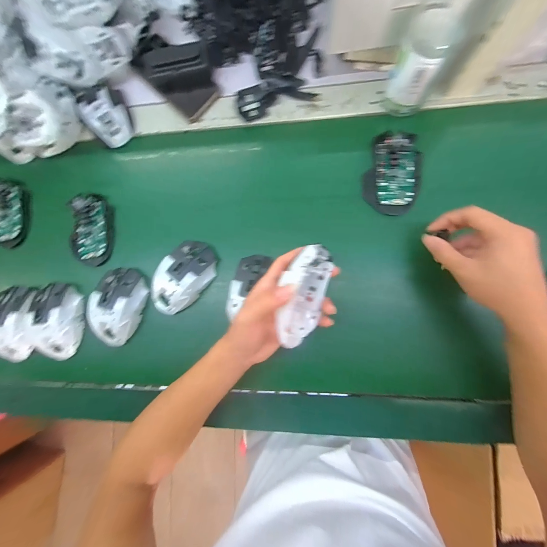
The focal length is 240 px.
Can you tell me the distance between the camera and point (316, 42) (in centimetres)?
36.6

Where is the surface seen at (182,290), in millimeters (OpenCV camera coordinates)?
(-126, 24, 331)

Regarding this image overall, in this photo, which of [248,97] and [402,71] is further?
[248,97]

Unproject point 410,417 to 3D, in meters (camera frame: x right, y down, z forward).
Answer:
(0.179, 0.189, 0.311)

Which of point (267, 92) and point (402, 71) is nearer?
point (402, 71)

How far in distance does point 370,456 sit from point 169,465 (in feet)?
0.91

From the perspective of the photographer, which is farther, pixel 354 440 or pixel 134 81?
pixel 134 81

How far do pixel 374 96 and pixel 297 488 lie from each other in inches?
20.38

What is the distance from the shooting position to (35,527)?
3.614ft

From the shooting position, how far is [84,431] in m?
1.30

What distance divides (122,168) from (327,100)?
35.0 centimetres

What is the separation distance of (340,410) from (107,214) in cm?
46.1

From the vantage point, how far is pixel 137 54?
15.46 inches

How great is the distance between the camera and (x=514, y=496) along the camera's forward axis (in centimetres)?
38.6

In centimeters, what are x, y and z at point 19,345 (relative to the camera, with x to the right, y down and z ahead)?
(-39.5, 11.2, 36.9)

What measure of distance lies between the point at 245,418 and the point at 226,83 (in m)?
0.51

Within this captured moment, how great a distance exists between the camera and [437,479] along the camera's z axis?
391 mm

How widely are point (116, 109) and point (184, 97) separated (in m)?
0.11

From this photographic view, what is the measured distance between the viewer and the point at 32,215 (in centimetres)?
40.8

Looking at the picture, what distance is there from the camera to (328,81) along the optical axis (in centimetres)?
36.0

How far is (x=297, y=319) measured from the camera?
0.28 metres
